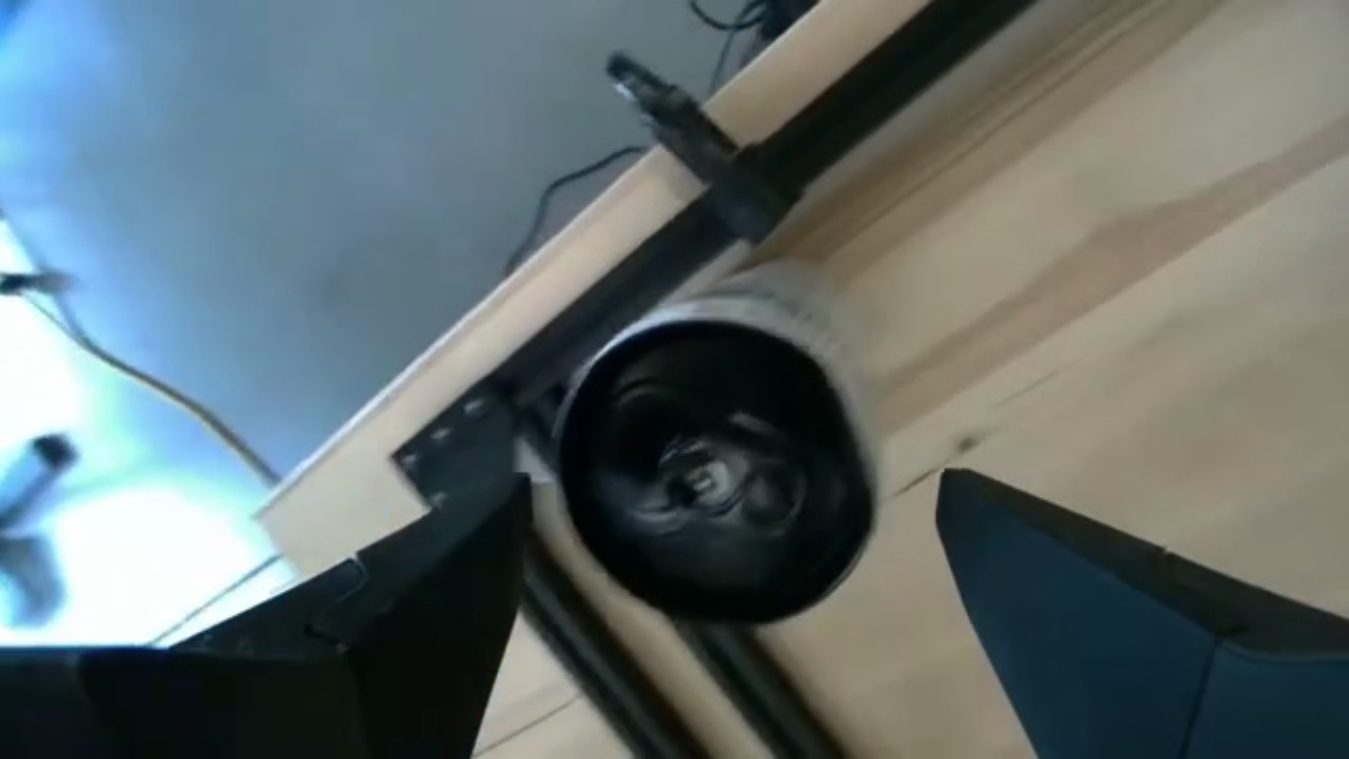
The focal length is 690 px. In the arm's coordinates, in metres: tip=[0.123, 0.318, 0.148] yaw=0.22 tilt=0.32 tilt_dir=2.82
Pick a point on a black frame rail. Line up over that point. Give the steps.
Black frame rail: at (517, 382)
Spot straight below the gripper: (753, 483)
Error right in the picture ≈ -0.118 m
Error up in the picture ≈ -0.009 m, ignoring height (the point only appears above the landing spot because of the viewpoint)
Picture right, in the arm's axes = (cos(yaw), sin(yaw)) = (cos(0.22), sin(0.22)) = (0.976, 0.218)
Picture up, in the arm's axes = (-sin(yaw), cos(yaw)) = (-0.218, 0.976)
Move = error right · picture right + error up · picture up = -0.118 · (0.976, 0.218) + (-0.009) · (-0.218, 0.976) = (-0.113, -0.035) m
Target = tip + move = (0.123, 0.318) + (-0.113, -0.035) = (0.010, 0.283) m
Length of the move = √((-0.113)² + (-0.035)²) = 0.118 m
Already lined up (within 0.02 m)? 0.118 ≥ 0.02, so no
